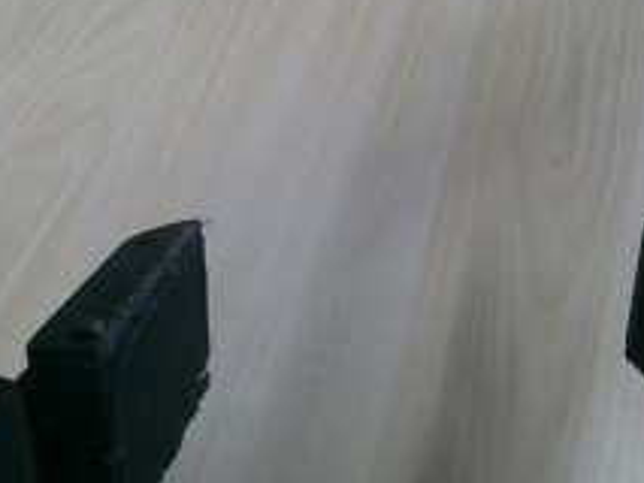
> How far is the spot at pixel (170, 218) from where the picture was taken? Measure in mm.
Approx. 213 mm
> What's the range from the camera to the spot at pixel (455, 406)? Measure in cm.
Approx. 16.9 cm
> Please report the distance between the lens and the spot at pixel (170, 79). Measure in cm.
Approx. 24.8 cm
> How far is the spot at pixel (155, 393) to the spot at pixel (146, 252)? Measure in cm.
Approx. 1.9 cm
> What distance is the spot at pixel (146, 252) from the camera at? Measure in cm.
Approx. 9.0 cm
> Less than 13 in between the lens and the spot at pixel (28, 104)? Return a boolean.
True
